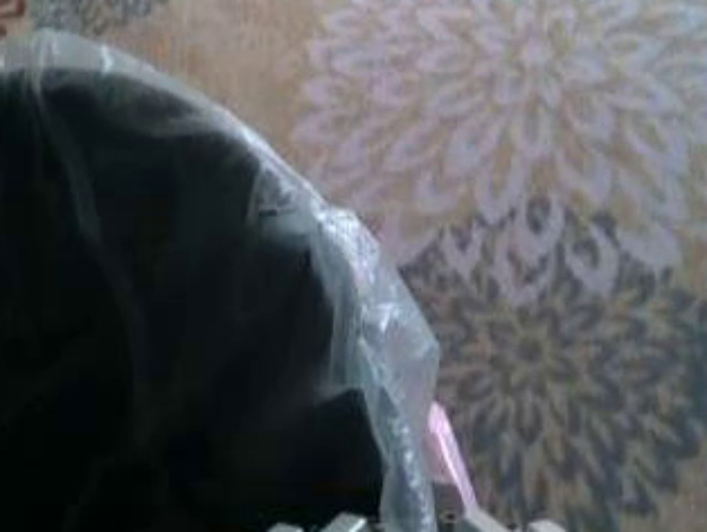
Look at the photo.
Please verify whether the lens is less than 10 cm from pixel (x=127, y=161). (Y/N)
N
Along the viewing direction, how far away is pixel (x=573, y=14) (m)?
0.883 m
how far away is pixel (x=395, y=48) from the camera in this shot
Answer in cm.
91.0 cm
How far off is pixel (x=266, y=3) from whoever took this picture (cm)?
102.3 cm
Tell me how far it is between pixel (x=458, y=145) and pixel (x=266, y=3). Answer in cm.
37.3 cm
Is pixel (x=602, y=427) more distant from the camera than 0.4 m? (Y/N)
Y
